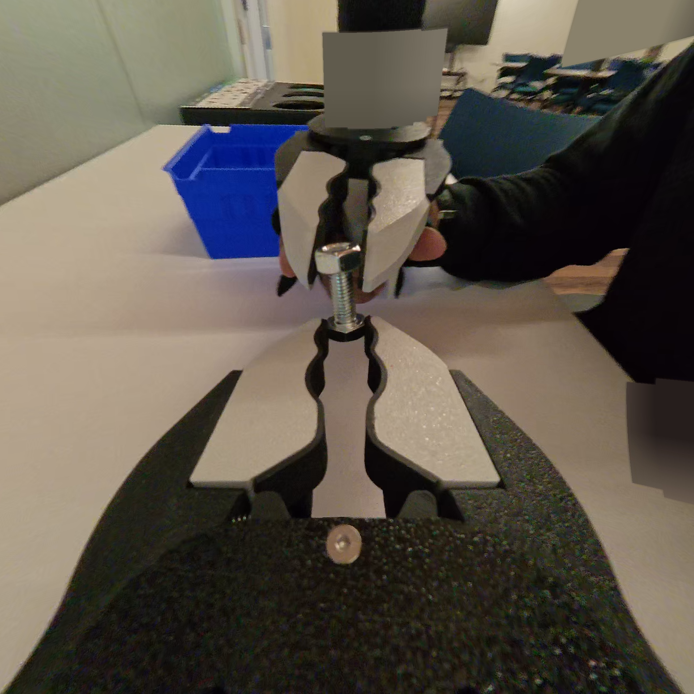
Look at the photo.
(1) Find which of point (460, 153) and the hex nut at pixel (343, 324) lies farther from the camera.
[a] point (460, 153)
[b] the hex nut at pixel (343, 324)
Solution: a
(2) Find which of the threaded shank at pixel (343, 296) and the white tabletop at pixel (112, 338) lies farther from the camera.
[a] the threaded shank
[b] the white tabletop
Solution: b
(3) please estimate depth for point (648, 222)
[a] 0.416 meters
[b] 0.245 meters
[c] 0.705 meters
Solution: b
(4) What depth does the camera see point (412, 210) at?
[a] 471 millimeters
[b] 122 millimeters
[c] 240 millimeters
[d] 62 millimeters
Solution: b
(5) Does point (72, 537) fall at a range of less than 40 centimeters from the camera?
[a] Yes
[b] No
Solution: a
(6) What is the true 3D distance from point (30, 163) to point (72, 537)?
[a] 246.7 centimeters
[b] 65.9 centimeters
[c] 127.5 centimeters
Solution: b
